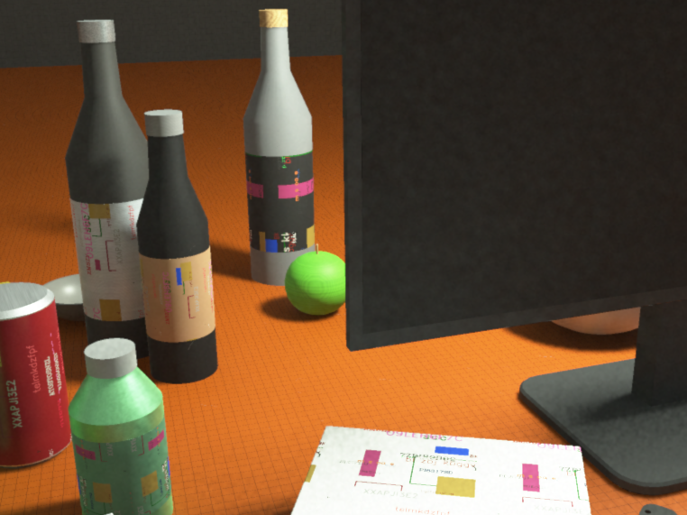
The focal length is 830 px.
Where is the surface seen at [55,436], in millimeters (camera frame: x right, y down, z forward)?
(-211, 130, 606)

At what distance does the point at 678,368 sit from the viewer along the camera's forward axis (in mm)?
649

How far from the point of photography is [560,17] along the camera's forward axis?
0.514 metres

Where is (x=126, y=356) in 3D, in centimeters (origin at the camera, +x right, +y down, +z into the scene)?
(-13.1, 6.0, 50.1)

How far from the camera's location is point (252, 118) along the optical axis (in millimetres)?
896

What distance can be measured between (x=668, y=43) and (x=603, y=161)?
87 millimetres

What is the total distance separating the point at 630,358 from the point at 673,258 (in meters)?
0.182

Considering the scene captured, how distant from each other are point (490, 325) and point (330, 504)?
0.179 m

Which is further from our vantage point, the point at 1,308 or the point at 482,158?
the point at 1,308

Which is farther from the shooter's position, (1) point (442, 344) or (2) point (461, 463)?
(1) point (442, 344)

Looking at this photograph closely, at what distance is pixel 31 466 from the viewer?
603 mm

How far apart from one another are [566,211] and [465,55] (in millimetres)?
133

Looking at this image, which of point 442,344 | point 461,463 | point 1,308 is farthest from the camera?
point 442,344

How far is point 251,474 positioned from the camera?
588 mm

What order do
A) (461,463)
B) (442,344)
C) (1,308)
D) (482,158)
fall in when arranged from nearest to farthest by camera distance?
(461,463)
(482,158)
(1,308)
(442,344)

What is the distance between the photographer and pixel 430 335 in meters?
0.556

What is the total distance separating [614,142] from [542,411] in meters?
0.222

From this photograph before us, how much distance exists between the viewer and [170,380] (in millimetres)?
721

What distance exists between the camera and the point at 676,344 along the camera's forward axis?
64.0 cm

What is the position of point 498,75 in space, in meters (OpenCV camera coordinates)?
(0.096, -0.113, 0.513)

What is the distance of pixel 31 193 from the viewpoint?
1372 mm
